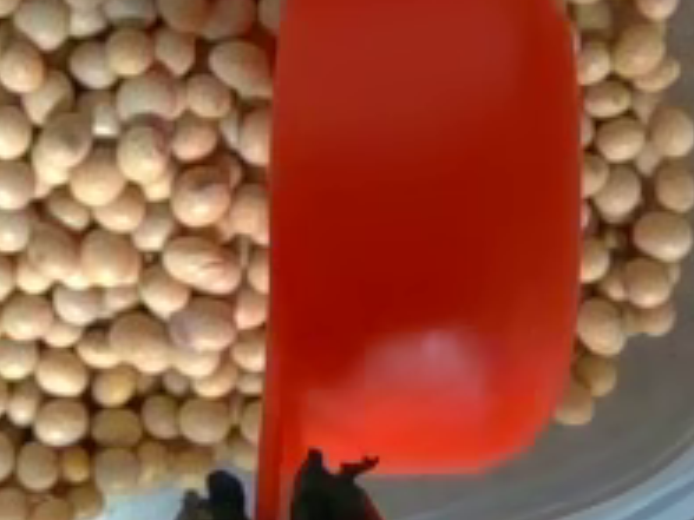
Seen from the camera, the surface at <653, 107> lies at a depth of 15.6 centimetres.
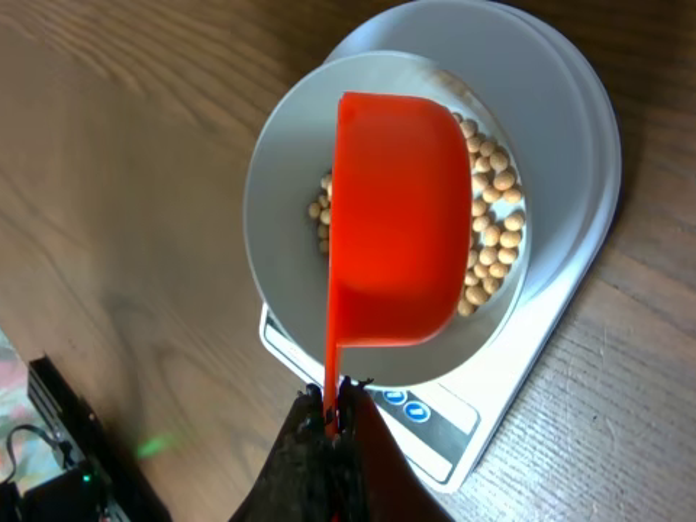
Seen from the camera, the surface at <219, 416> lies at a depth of 37.9 centimetres.
